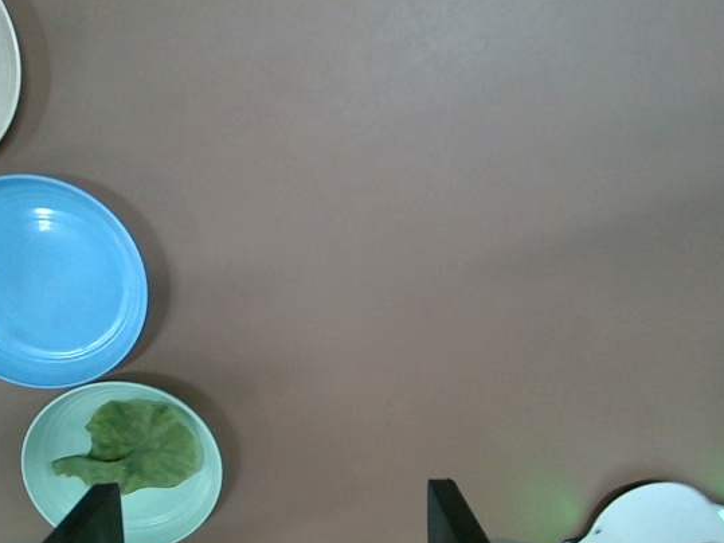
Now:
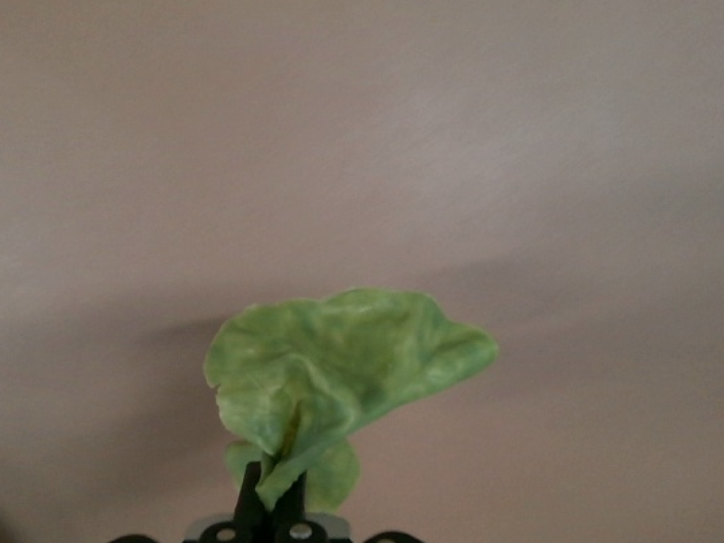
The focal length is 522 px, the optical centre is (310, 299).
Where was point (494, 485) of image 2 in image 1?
[474, 153]
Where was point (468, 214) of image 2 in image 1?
out of view
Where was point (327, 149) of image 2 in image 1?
out of view
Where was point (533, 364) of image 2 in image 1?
[496, 61]
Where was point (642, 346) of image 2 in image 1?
[571, 41]
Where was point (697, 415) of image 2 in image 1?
[610, 92]
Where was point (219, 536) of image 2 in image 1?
on the gripper
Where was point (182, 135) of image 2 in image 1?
out of view
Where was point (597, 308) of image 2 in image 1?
[539, 15]
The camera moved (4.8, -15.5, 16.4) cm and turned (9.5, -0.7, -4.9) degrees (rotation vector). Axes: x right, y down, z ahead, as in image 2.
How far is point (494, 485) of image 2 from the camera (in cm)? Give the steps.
Same point in image 1: (474, 153)
Lens distortion: small
Without the rotation = (474, 153) rotated by (-9.5, 0.7, 4.9) degrees = (484, 257)
Disparity in y = 257 - 485 = -228 px
Pixels from centre = 257 - 299 = -42 px
Depth = (focal length * move down - pixels from centre * move ahead) / disparity = (522 * (-15.5) - (-42) * 16.4) / (-228) = (-8091 - (-688.8)) / (-228) = -7402.2 / (-228) = 32.5 cm
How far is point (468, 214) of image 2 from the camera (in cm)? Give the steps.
Same point in image 1: out of view, so can't triangulate
Depth ~ 29.9 cm
